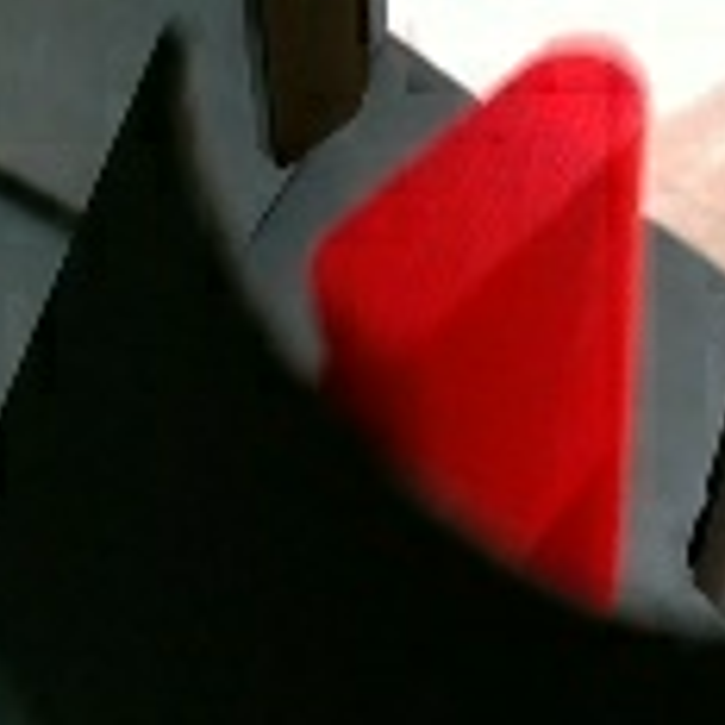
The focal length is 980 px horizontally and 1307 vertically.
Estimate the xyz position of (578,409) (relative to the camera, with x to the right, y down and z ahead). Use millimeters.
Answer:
(32, 5, 146)

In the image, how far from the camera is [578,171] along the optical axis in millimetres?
128

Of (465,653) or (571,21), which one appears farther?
(571,21)

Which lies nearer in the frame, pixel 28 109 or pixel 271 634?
pixel 271 634

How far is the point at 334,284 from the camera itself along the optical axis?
0.123 meters

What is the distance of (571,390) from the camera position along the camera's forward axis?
0.142 metres

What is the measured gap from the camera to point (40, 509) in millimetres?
156

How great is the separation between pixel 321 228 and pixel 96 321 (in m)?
0.342

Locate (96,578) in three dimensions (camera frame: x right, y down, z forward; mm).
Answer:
(-39, 24, 145)

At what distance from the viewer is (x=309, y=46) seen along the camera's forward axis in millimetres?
155

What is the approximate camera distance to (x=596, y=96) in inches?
5.31

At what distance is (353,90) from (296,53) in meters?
0.016

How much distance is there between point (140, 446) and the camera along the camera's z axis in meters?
0.145

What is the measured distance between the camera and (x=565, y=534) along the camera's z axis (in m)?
0.159

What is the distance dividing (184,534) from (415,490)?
0.123 feet

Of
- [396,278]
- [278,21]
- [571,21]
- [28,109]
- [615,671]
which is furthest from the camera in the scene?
[571,21]

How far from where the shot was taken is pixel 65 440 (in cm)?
15.5

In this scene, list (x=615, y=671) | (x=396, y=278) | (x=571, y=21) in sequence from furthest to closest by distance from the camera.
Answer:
1. (x=571, y=21)
2. (x=396, y=278)
3. (x=615, y=671)

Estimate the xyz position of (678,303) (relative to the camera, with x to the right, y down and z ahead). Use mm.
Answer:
(149, -21, 456)

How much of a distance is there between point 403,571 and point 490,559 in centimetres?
1.2

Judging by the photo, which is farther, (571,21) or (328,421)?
(571,21)

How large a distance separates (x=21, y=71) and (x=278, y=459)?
0.302 meters
